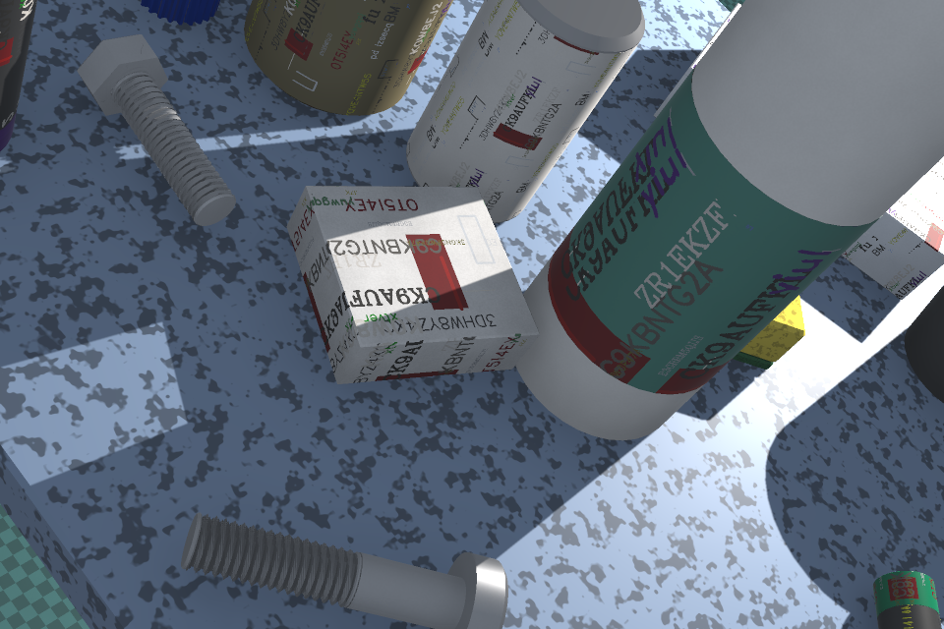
What's the minimum gripper opening that fits around the box seen at <408, 282>?
89 millimetres
Give me the range from the camera to the box seen at <408, 282>.
488 millimetres
